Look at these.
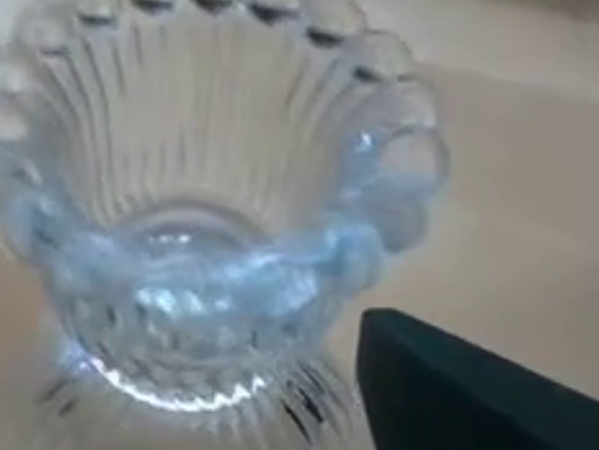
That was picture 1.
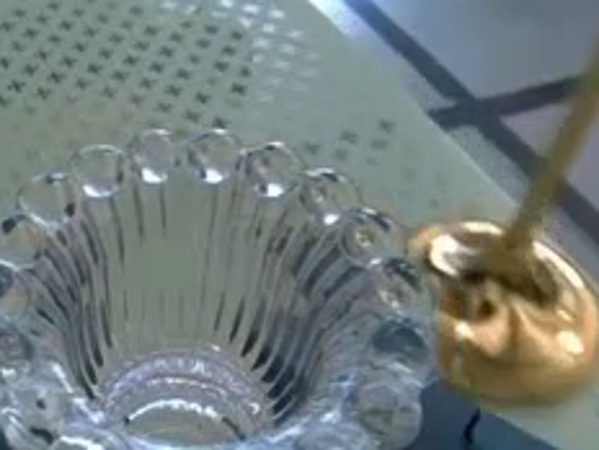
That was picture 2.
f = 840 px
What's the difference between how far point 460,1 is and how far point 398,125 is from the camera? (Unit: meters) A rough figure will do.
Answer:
by 2.03 m
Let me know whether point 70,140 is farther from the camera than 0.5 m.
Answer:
no
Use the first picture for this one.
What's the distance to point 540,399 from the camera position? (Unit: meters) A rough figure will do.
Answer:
Roughly 0.09 m from the viewpoint.
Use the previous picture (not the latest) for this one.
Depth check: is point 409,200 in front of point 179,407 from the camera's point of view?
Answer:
yes
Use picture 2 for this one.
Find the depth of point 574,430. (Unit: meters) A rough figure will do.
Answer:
Estimated at 0.25 m.
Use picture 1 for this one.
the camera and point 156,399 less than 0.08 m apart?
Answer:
no
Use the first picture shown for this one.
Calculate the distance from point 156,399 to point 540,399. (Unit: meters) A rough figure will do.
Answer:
Close to 0.07 m.
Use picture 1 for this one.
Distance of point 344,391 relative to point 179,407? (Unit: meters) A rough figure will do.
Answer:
Around 0.03 m, point to point.
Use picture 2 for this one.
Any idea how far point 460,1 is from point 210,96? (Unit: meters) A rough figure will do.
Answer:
Somewhere around 2.15 m.
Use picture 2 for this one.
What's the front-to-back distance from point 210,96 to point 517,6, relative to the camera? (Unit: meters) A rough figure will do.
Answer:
Point 517,6 is 2.07 m farther back.
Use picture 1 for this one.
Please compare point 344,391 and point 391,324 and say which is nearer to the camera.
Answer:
Point 391,324, by the look of it.
